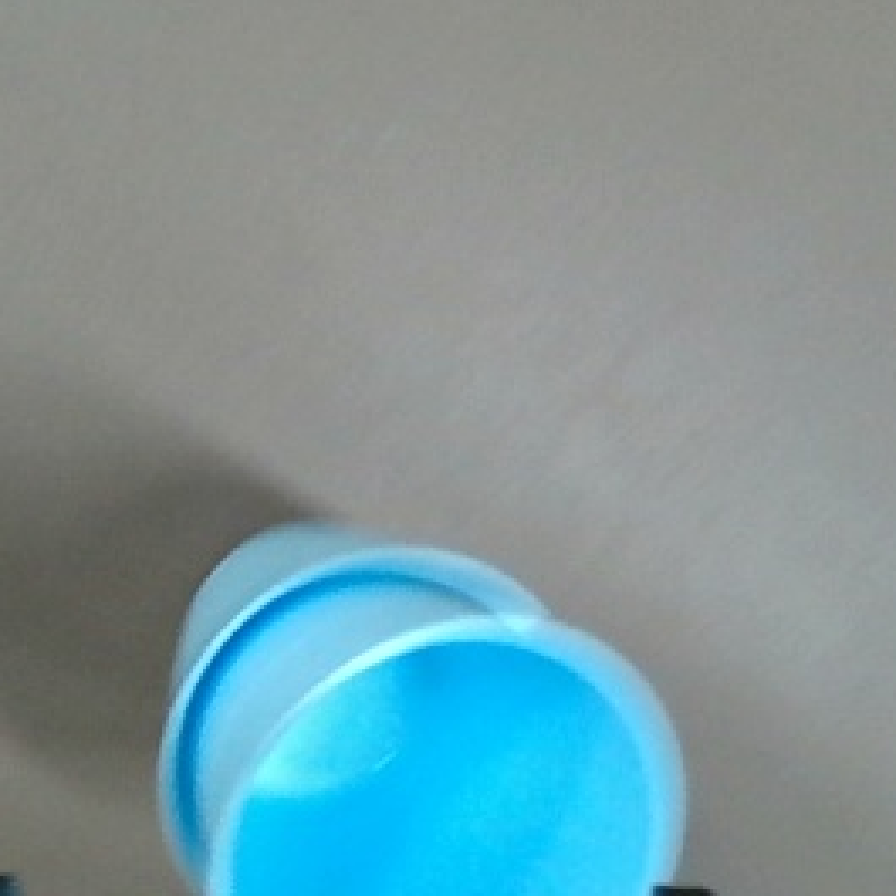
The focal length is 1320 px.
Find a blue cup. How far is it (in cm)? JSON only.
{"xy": [424, 786], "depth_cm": 28.3}
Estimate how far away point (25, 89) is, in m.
0.275
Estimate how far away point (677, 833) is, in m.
0.338
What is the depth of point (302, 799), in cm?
28.6
